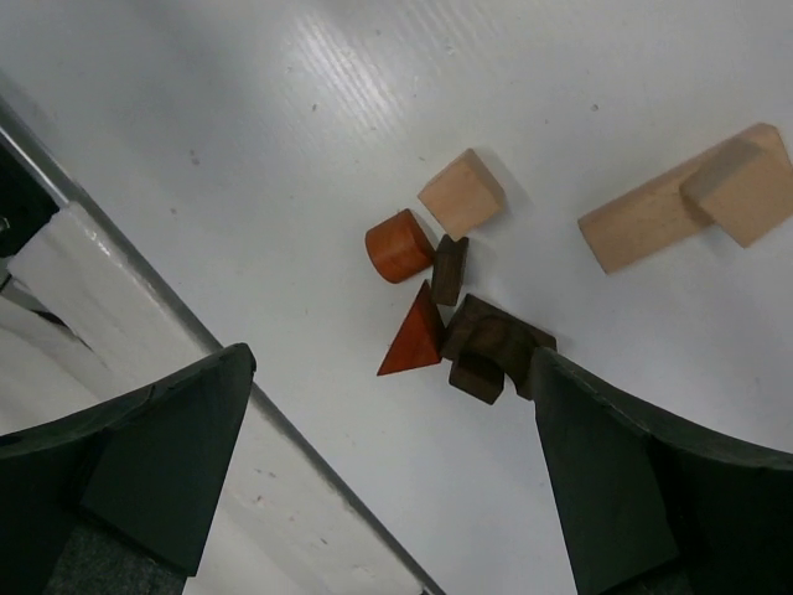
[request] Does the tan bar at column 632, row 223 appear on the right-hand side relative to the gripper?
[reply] Yes
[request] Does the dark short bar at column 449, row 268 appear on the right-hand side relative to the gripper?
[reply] Yes
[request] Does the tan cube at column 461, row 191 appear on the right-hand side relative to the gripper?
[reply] Yes
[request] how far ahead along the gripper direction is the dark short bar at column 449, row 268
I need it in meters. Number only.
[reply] 0.089
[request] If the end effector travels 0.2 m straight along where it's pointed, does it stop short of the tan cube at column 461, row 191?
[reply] No
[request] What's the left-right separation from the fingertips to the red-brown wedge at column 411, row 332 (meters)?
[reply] 0.008 right
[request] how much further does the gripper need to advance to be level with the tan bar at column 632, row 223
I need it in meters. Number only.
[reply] 0.097
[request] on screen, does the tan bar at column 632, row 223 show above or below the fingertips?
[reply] Above
